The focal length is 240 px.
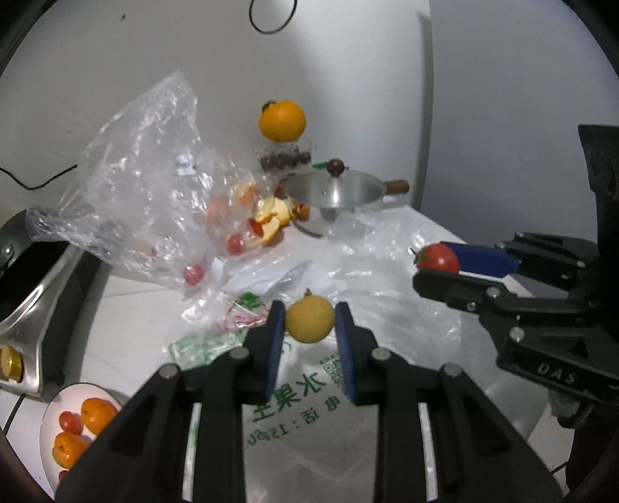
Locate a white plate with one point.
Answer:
(48, 424)

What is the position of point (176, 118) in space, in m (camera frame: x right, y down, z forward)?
(-0.167, -0.166, 0.234)

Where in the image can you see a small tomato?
(72,422)

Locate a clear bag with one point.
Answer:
(155, 186)

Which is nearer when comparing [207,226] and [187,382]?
[187,382]

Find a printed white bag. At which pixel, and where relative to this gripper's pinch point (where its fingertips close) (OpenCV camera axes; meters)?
[306, 391], offset (-0.001, 0.089, 0.051)

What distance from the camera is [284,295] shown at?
23.5 centimetres

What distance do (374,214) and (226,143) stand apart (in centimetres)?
42.2

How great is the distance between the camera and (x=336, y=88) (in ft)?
1.735

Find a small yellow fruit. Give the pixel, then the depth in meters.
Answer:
[310,322], 0.108 meters

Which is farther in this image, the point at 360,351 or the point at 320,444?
the point at 320,444

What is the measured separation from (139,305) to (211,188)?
0.630 ft

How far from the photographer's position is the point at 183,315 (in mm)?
212

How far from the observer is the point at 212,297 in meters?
0.215

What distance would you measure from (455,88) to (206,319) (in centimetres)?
62.7

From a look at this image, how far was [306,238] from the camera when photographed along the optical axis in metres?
0.375

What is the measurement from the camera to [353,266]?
0.226 meters

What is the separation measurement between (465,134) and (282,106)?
1.322ft

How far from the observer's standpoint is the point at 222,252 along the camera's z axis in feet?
0.988

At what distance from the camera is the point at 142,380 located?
173 millimetres

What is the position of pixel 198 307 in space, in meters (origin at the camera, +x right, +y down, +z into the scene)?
(-0.109, 0.057, 0.215)
